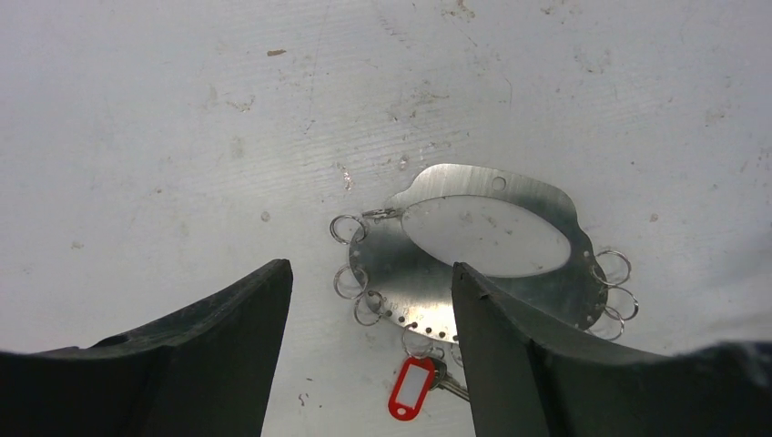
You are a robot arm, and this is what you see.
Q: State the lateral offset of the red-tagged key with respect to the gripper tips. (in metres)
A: right: 0.027 m
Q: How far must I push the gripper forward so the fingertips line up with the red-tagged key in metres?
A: 0.008 m
